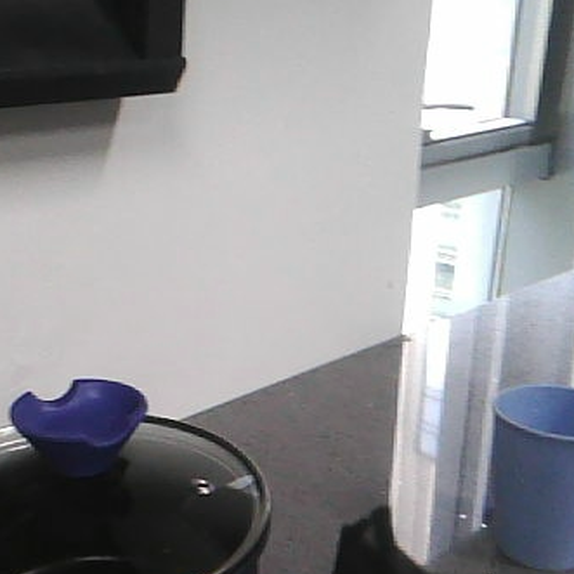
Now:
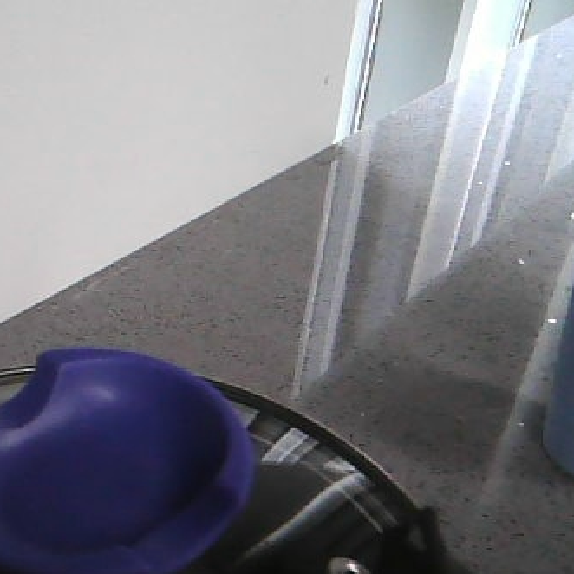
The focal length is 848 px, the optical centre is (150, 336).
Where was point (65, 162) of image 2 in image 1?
[166, 333]
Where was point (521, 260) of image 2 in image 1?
hidden
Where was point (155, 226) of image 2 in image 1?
[240, 385]
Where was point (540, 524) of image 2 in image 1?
out of view
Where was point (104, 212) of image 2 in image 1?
[198, 371]
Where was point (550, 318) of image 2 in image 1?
hidden
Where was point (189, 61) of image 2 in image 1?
[263, 269]
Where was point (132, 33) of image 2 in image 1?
[216, 250]
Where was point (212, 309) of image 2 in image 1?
[270, 441]
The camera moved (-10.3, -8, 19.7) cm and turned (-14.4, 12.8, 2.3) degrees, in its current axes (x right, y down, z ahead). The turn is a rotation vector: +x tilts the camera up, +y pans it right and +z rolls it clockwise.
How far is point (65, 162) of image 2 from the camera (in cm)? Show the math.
Same point in image 1: (166, 333)
Lens distortion: small
With the camera's turn undone = (166, 333) rotated by (14.4, -12.8, -2.3) degrees = (-34, 115)
Shift in x = -34 - 65 = -99 px
Pixels from centre = -34 - 150 = -184 px
Depth = (focal length * move right - pixels from centre * move ahead) / shift = (848 * (-10.3) - (-184) * 19.7) / (-99) = (-8734.4 - (-3624.8)) / (-99) = -5109.6 / (-99) = 51.6 cm
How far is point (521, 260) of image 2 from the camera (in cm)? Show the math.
Same point in image 1: hidden, so can't triangulate
Depth ~ 60.4 cm
